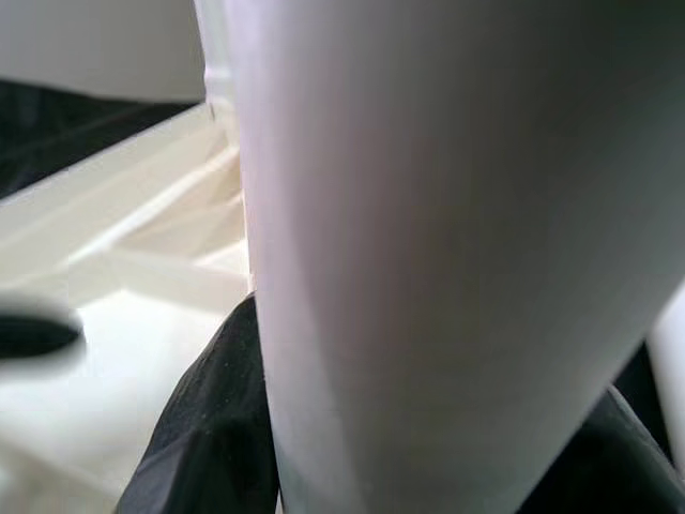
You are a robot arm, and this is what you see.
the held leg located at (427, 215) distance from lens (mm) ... 47
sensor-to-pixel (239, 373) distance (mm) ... 63
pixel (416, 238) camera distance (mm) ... 48
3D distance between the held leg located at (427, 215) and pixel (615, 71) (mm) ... 22
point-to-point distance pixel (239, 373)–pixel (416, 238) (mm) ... 34
